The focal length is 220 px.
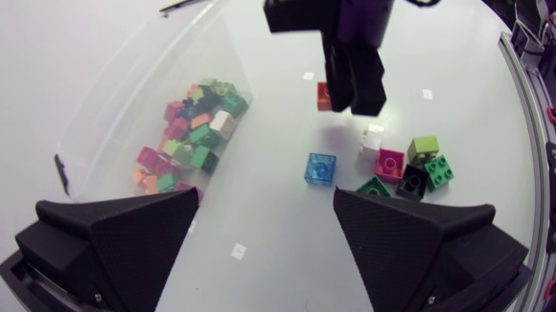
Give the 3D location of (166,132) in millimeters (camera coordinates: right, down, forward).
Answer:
(-114, -23, 202)

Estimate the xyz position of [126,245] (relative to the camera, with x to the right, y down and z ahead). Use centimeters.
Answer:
(-4.7, 3.0, 5.2)

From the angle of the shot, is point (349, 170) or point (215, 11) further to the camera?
point (349, 170)

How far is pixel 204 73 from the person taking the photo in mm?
227

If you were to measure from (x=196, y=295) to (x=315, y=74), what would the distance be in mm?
377

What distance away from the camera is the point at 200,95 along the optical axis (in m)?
0.234

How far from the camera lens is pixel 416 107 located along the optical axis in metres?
0.258

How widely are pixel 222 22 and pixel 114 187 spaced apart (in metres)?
0.218

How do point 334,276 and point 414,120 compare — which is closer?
point 334,276

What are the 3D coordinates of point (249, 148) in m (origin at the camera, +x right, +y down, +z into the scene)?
(-0.040, -0.010, 0.308)

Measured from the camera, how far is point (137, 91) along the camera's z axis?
0.150 metres

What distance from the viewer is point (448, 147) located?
221 millimetres

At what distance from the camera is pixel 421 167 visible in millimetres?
220

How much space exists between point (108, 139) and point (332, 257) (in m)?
0.244

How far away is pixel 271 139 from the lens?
304mm

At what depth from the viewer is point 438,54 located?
0.281 meters

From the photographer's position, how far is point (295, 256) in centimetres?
22.9

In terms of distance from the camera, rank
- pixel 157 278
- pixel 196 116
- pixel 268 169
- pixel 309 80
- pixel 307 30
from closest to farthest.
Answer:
pixel 157 278, pixel 307 30, pixel 196 116, pixel 268 169, pixel 309 80

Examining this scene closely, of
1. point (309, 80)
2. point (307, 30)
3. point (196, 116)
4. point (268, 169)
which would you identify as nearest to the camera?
point (307, 30)

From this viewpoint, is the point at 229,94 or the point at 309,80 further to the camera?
the point at 309,80

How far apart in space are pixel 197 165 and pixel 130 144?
0.111m

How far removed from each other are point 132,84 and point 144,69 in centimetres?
3.3

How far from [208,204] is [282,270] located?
13.5 cm
